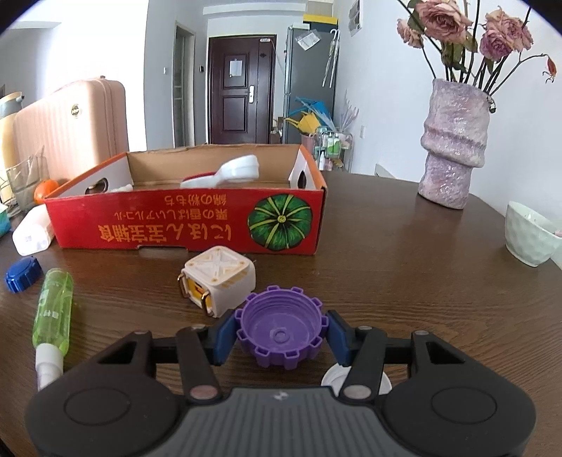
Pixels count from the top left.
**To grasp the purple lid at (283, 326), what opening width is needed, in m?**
0.043

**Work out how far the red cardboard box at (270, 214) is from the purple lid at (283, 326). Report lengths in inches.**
4.8

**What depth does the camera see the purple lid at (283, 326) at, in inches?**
5.4

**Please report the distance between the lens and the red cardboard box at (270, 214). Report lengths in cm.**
23.3

